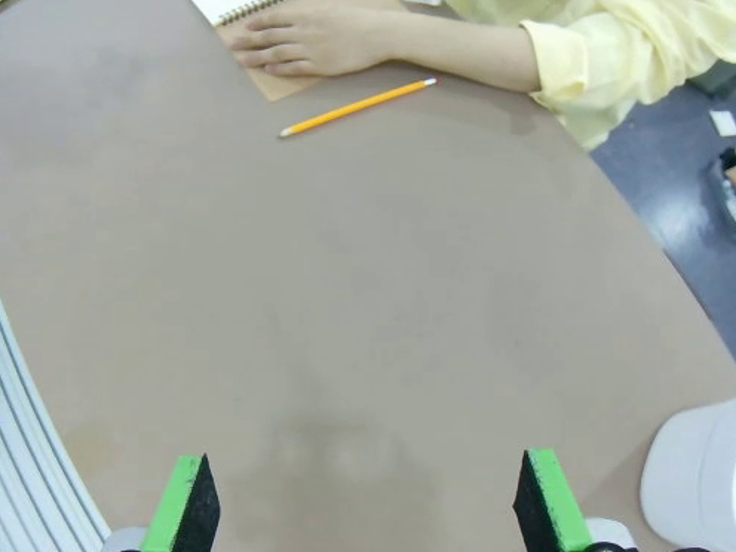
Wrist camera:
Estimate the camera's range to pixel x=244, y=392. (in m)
approximately 0.433 meters
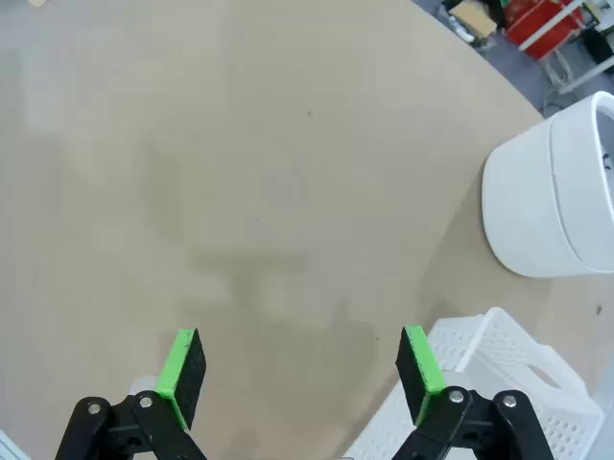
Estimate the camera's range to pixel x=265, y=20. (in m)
approximately 0.274 meters
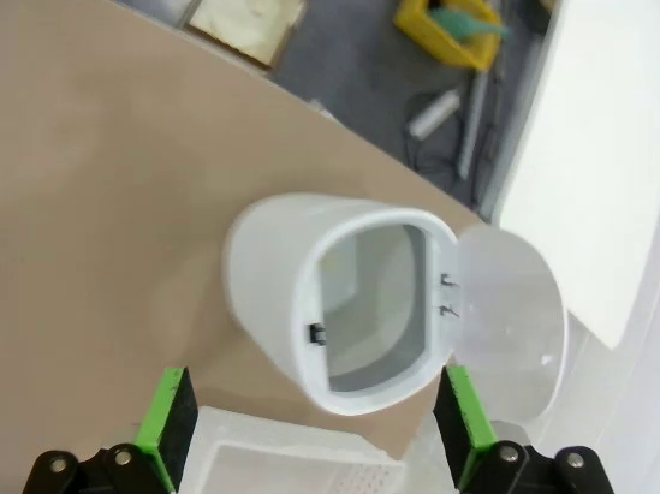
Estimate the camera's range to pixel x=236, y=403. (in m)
approximately 0.378 meters
